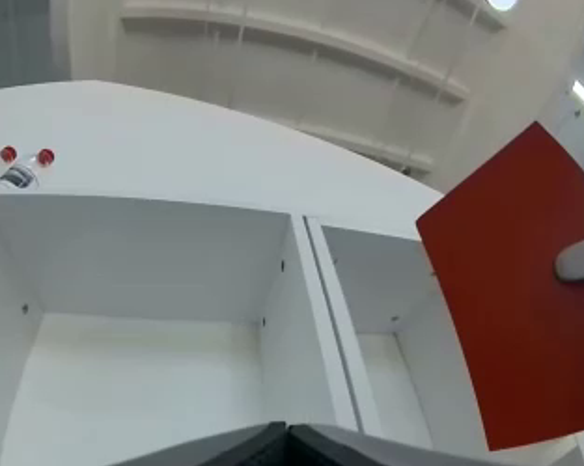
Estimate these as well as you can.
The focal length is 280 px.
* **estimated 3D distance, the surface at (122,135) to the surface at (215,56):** 11.6 feet
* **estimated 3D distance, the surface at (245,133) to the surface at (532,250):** 4.2 feet
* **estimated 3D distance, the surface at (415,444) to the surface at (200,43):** 15.5 feet
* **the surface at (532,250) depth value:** 0.6 feet
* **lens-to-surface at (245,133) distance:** 4.3 feet
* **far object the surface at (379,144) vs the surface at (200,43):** the surface at (379,144)
